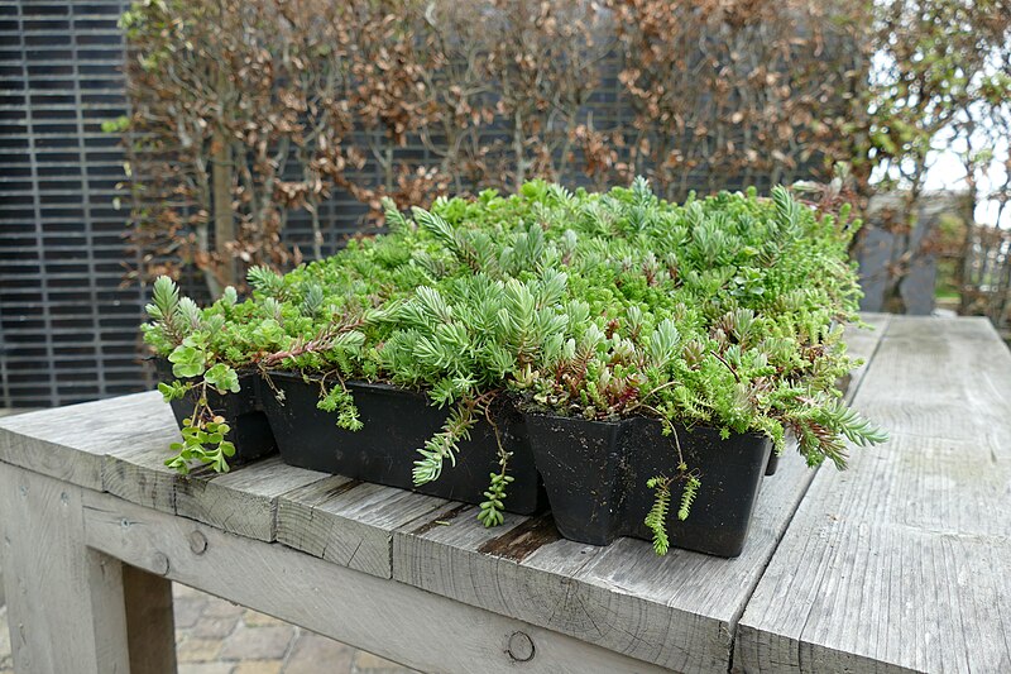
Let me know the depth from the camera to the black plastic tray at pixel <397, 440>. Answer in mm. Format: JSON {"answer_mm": 888}
